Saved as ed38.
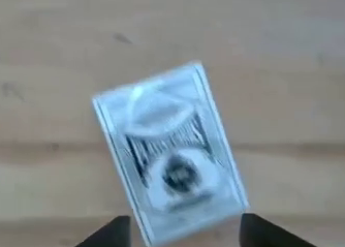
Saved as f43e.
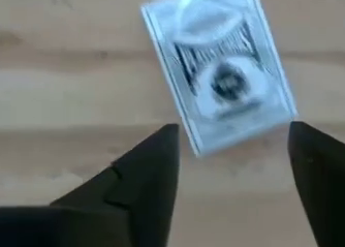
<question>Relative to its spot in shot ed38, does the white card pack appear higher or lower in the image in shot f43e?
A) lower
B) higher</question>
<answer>B)</answer>
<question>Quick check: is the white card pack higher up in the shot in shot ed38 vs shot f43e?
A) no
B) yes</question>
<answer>A)</answer>
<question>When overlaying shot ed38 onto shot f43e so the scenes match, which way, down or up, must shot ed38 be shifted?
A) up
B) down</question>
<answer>A)</answer>
